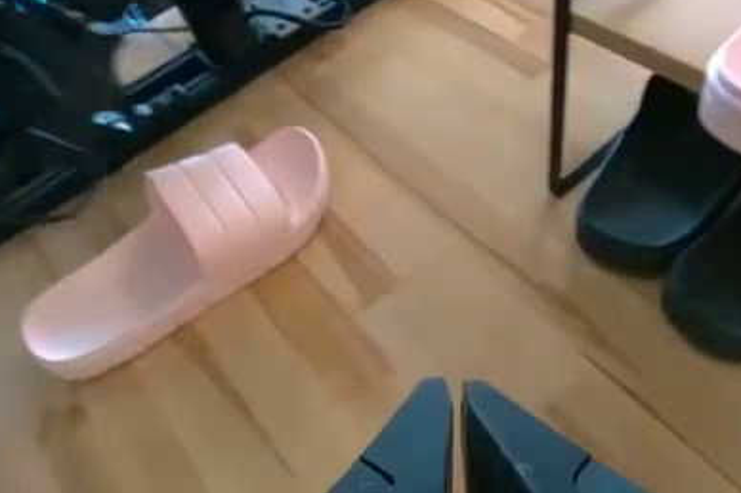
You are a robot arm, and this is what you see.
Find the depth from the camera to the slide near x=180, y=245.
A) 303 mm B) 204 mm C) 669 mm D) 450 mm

D) 450 mm

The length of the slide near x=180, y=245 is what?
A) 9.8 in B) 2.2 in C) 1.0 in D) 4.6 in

A) 9.8 in

